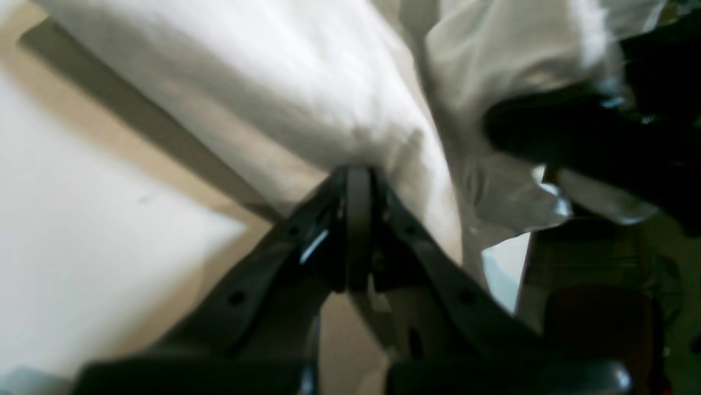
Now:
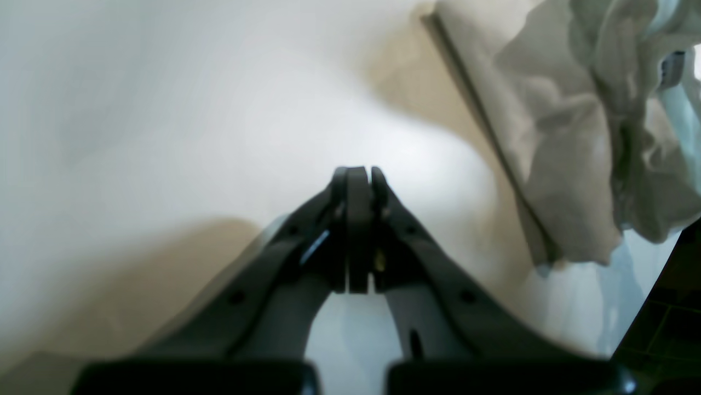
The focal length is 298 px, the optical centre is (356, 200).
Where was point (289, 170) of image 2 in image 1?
out of view
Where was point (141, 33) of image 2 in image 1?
out of view
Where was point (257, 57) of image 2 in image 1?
out of view
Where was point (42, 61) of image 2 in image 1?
out of view
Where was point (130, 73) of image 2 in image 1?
out of view
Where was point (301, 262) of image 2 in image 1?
on the gripper
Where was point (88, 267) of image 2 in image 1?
out of view
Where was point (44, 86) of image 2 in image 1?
out of view
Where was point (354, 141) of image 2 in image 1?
out of view
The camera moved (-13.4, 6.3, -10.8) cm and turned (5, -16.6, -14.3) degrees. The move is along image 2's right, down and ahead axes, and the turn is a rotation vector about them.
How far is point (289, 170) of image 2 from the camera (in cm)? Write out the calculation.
In image 1: out of view, so can't triangulate
Depth ≈ 15.0 cm
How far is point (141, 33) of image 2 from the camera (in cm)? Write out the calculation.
In image 1: out of view, so can't triangulate
Depth ≈ 12.9 cm
